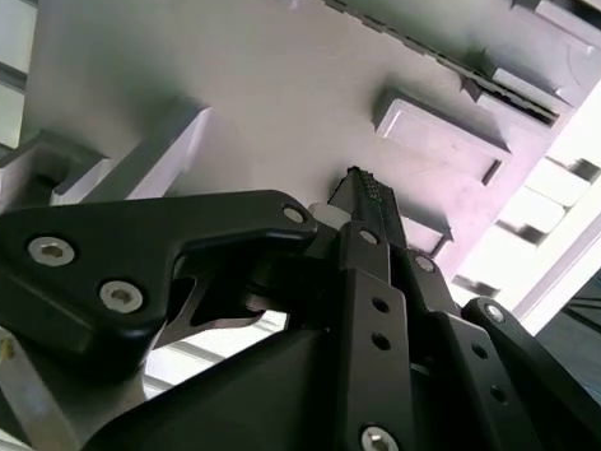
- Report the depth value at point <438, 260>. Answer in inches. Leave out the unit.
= 9.8
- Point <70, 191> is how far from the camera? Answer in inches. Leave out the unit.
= 8.4
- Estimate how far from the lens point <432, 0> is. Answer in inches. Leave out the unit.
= 7.5
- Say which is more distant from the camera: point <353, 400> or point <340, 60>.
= point <340, 60>
